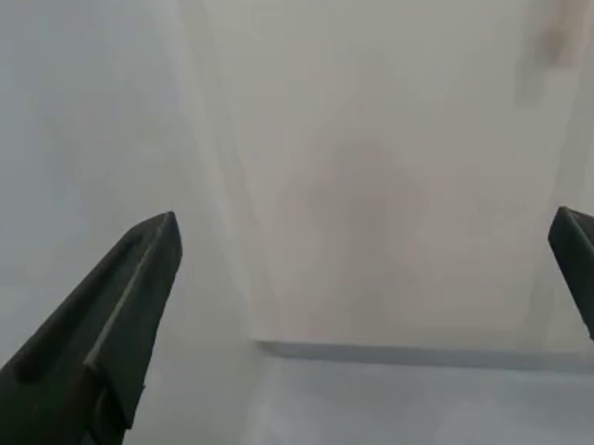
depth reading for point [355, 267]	67.7 cm
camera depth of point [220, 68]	55.1 cm
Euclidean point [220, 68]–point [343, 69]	13.2 cm
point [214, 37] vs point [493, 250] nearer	point [214, 37]
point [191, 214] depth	57.9 cm
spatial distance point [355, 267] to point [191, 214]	23.2 cm
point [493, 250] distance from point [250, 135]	33.3 cm
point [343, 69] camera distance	52.6 cm
